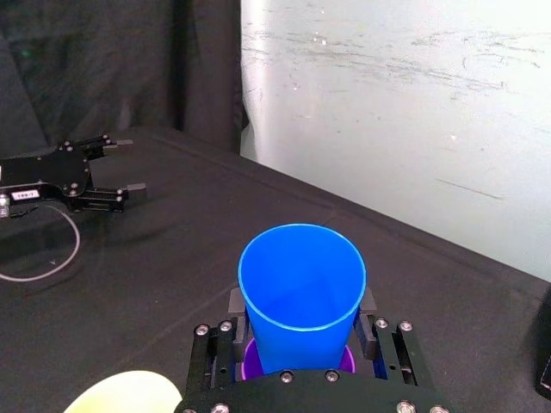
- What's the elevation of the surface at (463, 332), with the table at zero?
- ~0.0 cm
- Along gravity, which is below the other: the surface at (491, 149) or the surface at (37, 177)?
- the surface at (491, 149)
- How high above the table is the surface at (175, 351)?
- ~0.0 cm
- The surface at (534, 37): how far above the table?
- ~20.9 cm
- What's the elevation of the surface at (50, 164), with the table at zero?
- ~11.6 cm
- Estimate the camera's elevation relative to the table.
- ~25.7 cm
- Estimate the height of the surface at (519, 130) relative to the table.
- ~7.8 cm
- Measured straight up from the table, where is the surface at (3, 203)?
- ~9.9 cm
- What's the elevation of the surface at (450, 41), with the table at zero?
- ~19.7 cm
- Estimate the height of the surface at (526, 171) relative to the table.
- ~1.6 cm
